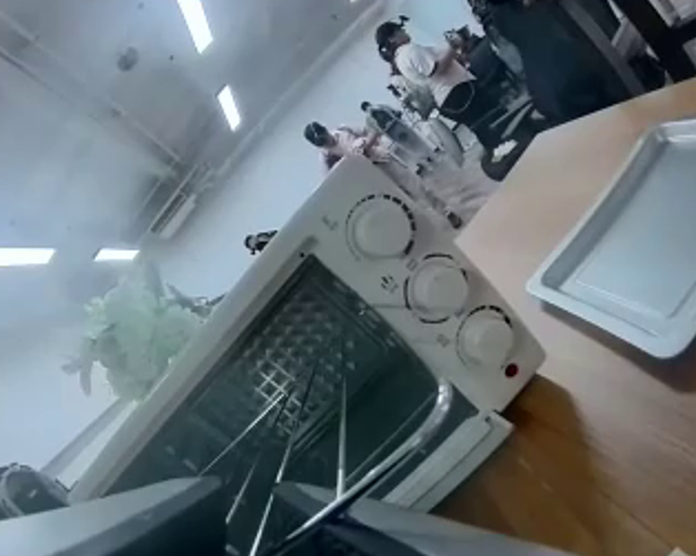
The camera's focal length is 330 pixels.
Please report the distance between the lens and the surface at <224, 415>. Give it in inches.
18.9 inches
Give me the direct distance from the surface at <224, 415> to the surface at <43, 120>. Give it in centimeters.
327.9 centimeters
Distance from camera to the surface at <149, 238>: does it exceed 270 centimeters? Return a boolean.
True
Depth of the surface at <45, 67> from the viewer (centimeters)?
173.8 centimeters
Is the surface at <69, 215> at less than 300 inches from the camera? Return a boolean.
True
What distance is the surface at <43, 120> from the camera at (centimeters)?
203.3 centimeters
